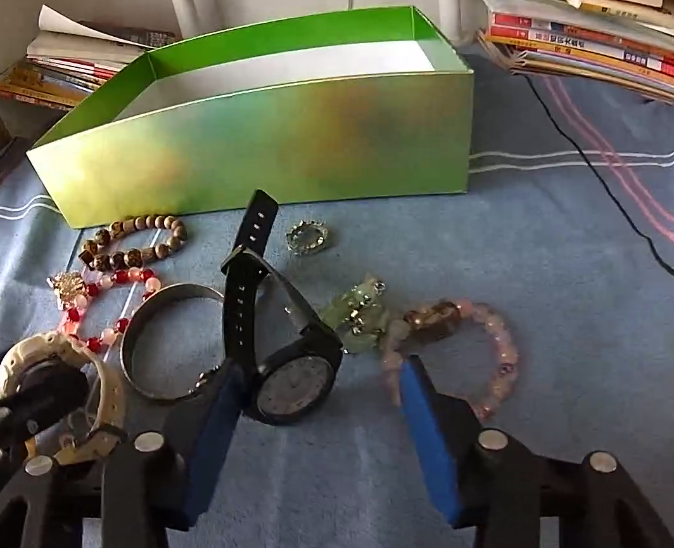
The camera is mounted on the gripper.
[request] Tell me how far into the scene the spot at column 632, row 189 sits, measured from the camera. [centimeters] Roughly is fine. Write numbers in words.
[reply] twenty centimetres
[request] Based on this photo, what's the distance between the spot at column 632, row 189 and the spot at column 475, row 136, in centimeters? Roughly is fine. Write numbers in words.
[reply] twelve centimetres
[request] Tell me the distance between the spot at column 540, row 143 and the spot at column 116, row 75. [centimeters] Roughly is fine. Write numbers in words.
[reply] thirty-six centimetres
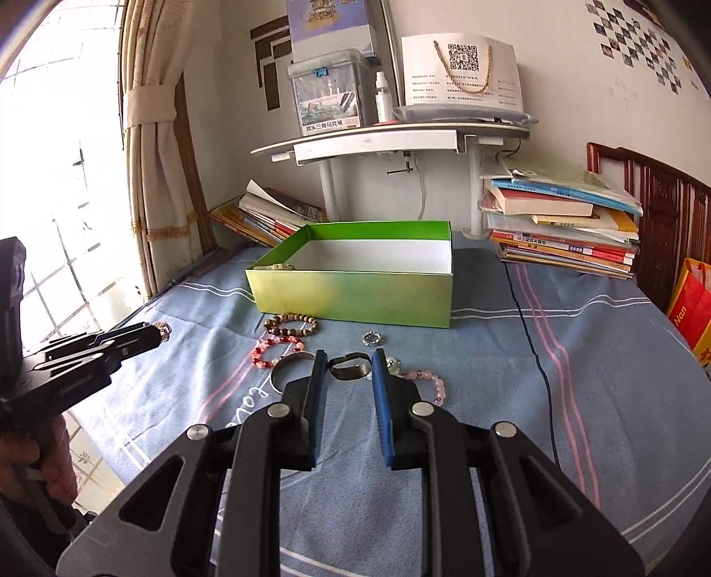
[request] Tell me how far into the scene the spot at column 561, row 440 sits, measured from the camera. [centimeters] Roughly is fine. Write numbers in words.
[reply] fifteen centimetres
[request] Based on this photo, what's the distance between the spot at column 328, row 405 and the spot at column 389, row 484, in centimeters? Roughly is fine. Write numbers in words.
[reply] ten centimetres
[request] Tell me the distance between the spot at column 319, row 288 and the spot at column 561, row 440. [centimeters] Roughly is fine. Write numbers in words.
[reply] thirty-two centimetres
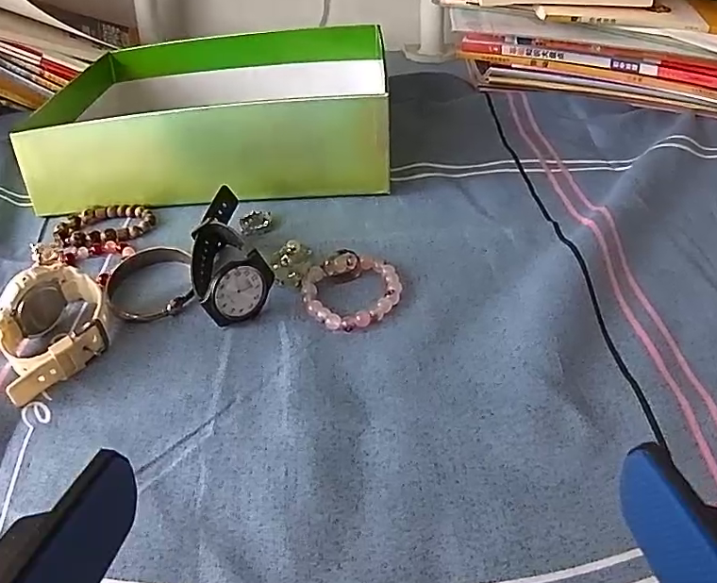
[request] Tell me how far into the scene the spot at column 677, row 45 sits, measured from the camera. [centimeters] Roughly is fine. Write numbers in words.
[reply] forty-six centimetres
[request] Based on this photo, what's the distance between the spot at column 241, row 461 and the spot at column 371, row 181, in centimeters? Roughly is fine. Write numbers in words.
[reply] twenty-two centimetres
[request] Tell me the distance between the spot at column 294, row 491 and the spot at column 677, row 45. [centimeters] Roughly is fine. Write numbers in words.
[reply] fifty-two centimetres
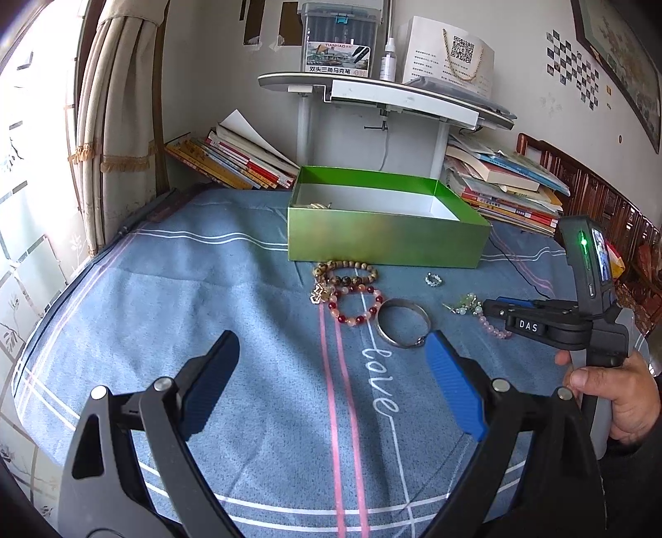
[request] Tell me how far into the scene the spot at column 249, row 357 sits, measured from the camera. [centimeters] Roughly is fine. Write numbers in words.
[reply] twenty centimetres
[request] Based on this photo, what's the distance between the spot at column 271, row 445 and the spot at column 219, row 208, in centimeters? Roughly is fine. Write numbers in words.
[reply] forty centimetres
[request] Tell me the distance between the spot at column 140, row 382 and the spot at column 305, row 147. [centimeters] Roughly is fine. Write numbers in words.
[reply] fifty-six centimetres
